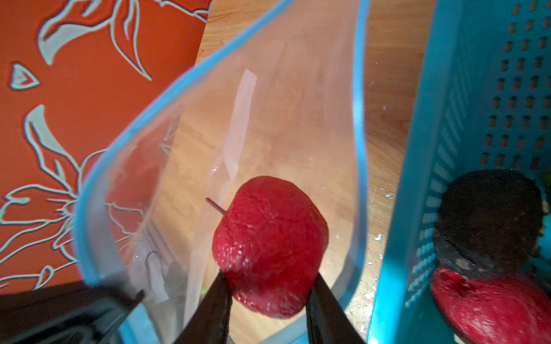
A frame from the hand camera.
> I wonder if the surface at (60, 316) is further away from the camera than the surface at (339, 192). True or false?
false
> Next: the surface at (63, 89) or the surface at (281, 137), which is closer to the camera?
the surface at (281, 137)
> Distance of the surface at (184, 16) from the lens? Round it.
~48cm
